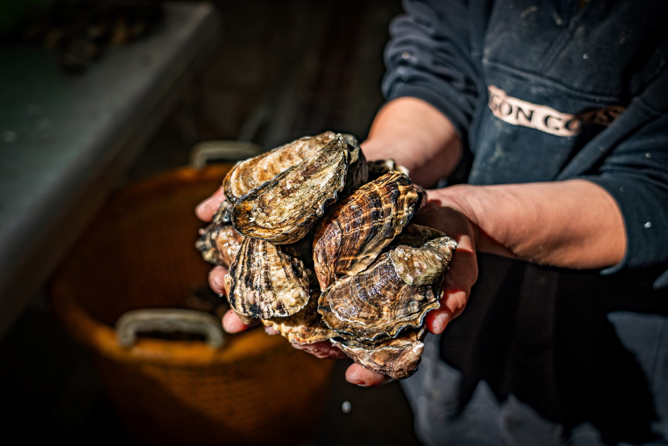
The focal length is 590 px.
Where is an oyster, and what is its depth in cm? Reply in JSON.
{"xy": [389, 291], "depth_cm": 42.5}
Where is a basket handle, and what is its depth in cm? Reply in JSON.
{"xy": [169, 324], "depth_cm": 64.1}
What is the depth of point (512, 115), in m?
0.534
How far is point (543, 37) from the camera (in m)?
0.501
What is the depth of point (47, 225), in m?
0.681
